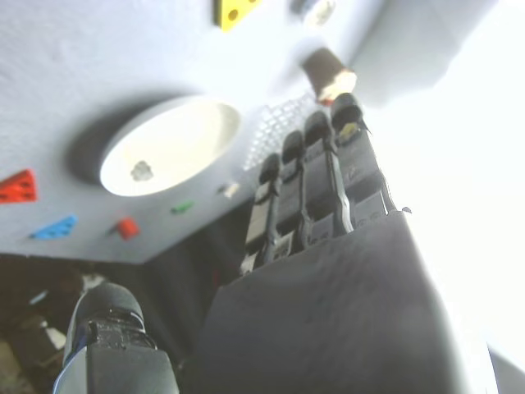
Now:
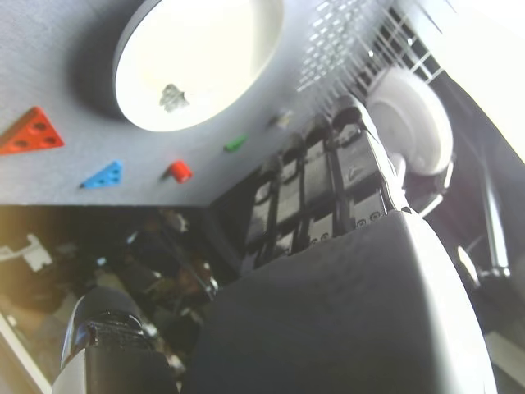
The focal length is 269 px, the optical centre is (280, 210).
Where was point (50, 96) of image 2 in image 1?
[43, 163]
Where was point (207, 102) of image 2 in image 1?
[168, 175]
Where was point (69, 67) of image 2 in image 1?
[68, 144]
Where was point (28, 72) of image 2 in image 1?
[36, 146]
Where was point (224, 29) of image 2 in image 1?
[193, 128]
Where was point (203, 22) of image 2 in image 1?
[179, 123]
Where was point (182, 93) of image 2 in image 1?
[149, 167]
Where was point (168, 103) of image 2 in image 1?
[137, 174]
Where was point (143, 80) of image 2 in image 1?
[121, 156]
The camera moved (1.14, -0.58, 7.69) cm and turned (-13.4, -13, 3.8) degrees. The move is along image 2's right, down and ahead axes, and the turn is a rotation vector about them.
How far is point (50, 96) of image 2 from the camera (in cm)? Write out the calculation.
Same point in image 1: (43, 163)
Lens distortion: small
Corrected for the turn = (43, 163) rotated by (13.4, 13, -3.8) degrees = (121, 120)
Parallax in x = 121 - 50 = 71 px
Pixels from centre = 121 - 280 = -159 px
Depth = (focal length * move right - pixels from centre * move ahead) / parallax = (269 * 1.14 - (-159) * 7.69) / 71 = (306.66 - (-1222.71)) / 71 = 1529.37 / 71 = 21.5 cm
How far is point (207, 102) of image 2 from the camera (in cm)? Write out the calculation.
Same point in image 1: (168, 175)
Lens distortion: small
Corrected for the turn = (168, 175) rotated by (13.4, 13, -3.8) degrees = (227, 118)
Parallax in x = 227 - 207 = 20 px
Pixels from centre = 227 - 280 = -53 px
Depth = (focal length * move right - pixels from centre * move ahead) / parallax = (269 * 1.14 - (-53) * 7.69) / 20 = (306.66 - (-407.57)) / 20 = 714.23 / 20 = 35.7 cm
